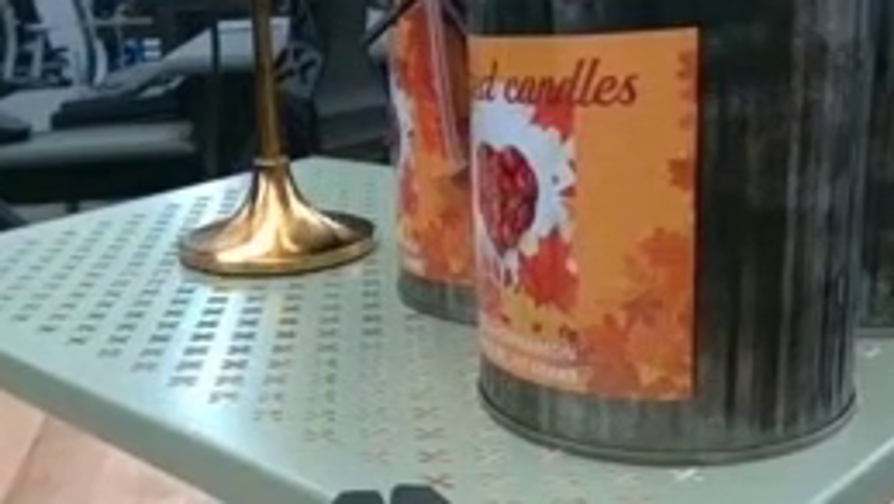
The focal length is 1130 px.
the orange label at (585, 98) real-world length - 57 millimetres
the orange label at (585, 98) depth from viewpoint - 171 millimetres
